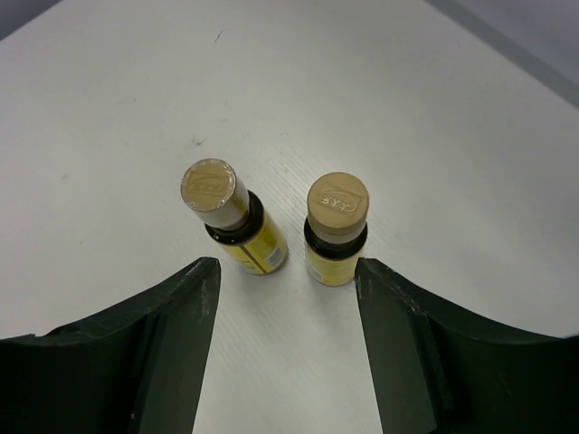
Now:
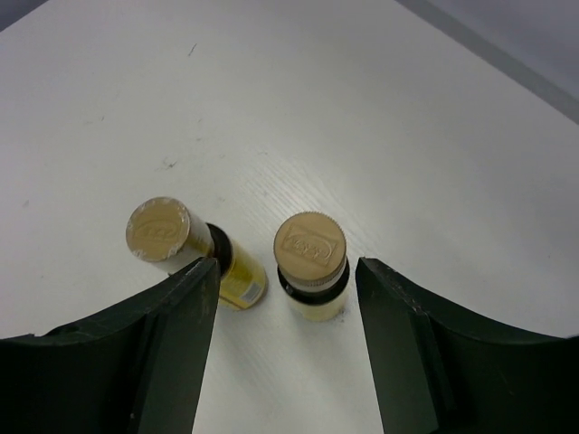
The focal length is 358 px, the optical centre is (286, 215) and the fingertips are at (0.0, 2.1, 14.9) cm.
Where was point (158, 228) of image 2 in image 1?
[208, 184]
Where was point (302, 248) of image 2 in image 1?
[331, 201]
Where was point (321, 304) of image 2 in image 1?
[342, 259]
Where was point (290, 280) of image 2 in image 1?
[318, 231]
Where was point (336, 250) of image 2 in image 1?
[360, 203]
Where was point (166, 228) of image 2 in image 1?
[214, 184]
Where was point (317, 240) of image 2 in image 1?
[344, 196]
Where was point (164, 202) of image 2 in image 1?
[212, 163]
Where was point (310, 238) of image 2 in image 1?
[339, 194]
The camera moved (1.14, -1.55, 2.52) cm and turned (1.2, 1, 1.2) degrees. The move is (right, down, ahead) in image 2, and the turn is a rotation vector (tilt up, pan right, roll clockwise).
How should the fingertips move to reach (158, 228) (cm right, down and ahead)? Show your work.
Same point in image 1: (208, 184)
Lens distortion: small
Corrected for the turn = (208, 184) rotated by (-1.2, -1, -1.2) degrees = (201, 193)
Shift in x = 201 - 158 = 43 px
Pixels from centre = 201 - 286 = -85 px
Depth = (focal length * move right - pixels from centre * move ahead) / shift = (358 * 1.14 - (-85) * 2.52) / 43 = (408.12 - (-214.2)) / 43 = 622.32 / 43 = 14.5 cm
Right of the camera = (x - centre x) * depth / focal length = (158 - 286) * 14.5 / 358 = -5.2 cm
Down from the camera = (y - centre y) * depth / focal length = (228 - 215) * 14.5 / 358 = 0.5 cm
From the fingertips = (right, down, depth) - fingertips = (-5.2, 0.5, 14.5) - (0.0, 2.1, 14.9) = (-5.2, -1.6, -0.4) cm
Would closing now pinch that exact spot? no
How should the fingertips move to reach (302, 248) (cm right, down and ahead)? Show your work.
Same point in image 1: (331, 201)
Lens distortion: small
Corrected for the turn = (331, 201) rotated by (-1.2, -1, -1.2) degrees = (324, 208)
Shift in y = 208 - 248 = -40 px
Pixels from centre = 208 - 215 = -7 px
Depth = (focal length * move down - pixels from centre * move ahead) / shift = (358 * (-1.55) - (-7) * 2.52) / (-40) = (-554.9 - (-17.64)) / (-40) = -537.26 / (-40) = 13.4 cm
Right of the camera = (x - centre x) * depth / focal length = (302 - 286) * 13.4 / 358 = 0.6 cm
Down from the camera = (y - centre y) * depth / focal length = (248 - 215) * 13.4 / 358 = 1.2 cm
From the fingertips = (right, down, depth) - fingertips = (0.6, 1.2, 13.4) - (0.0, 2.1, 14.9) = (0.6, -0.9, -1.5) cm
Would closing now pinch that exact spot? maybe
